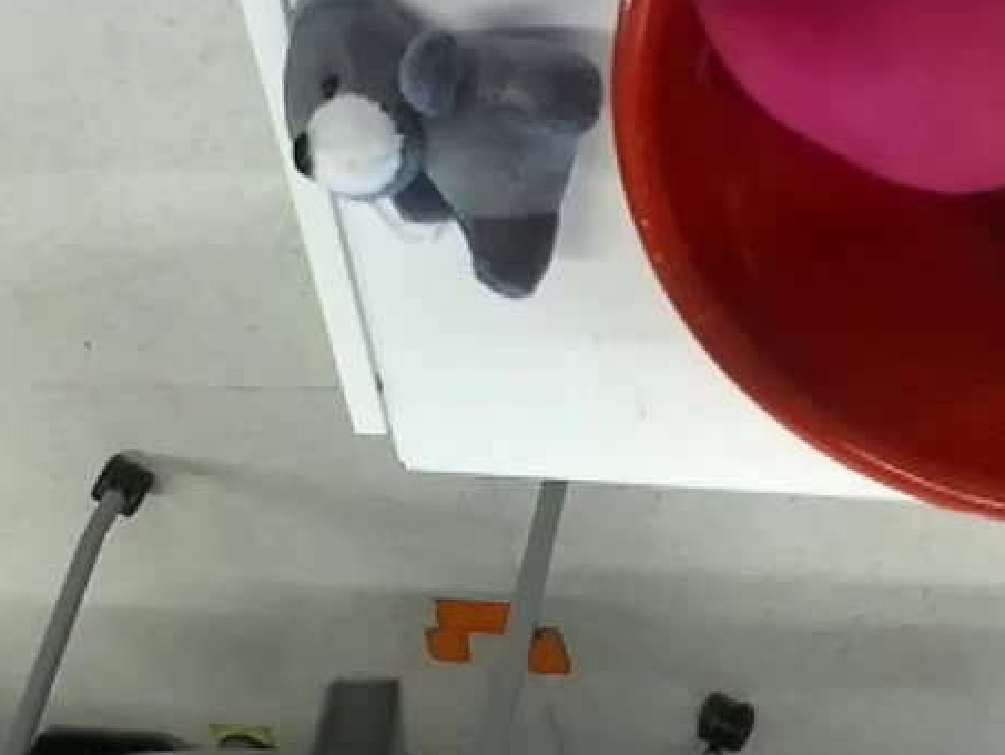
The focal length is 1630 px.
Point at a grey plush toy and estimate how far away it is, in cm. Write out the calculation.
Position in the image: (440, 116)
Opposite edges: (285, 82), (568, 182)
Span in pixels = √((568 - 285)² + (182 - 82)²) = 300 px
True span ≈ 5.5 cm
Distance from the camera = focal length · true span / span in pixels = 1630 · 5.5 / 300 = 29.9 cm
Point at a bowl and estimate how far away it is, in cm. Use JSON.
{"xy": [912, 316], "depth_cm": 29.3}
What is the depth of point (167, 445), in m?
1.595
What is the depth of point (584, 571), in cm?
152.1
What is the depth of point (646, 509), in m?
1.451
